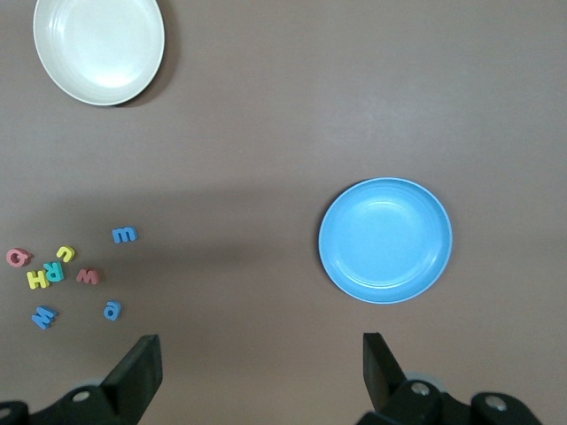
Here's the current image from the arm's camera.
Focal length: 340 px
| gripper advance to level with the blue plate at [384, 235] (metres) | 0.372 |
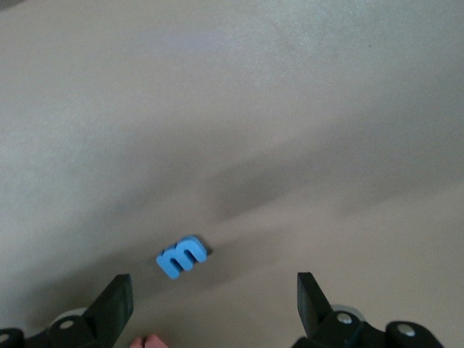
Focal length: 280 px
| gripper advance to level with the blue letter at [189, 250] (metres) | 0.057 |
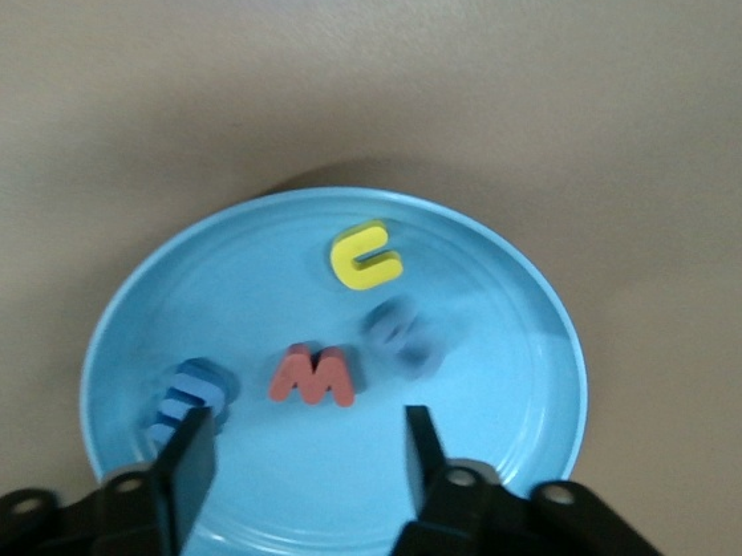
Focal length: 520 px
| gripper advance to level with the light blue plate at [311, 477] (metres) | 0.065 |
